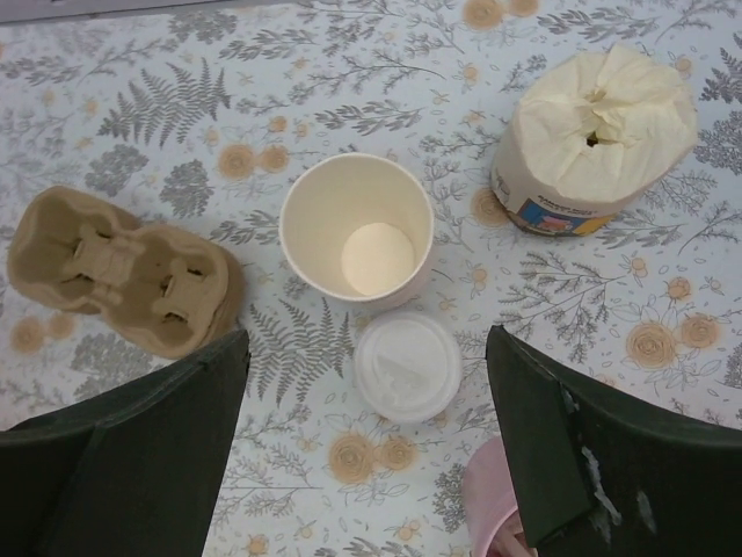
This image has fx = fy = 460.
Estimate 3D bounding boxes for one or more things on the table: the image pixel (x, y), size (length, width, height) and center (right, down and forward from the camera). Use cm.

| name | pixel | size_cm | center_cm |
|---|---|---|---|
| white plastic cup | [341, 194] | [8.9, 8.4, 17.1] | [0.4, -1.7, 34.6] |
| toilet paper roll | [595, 131] | [11.9, 10.0, 12.3] | [16.3, -9.3, 35.9] |

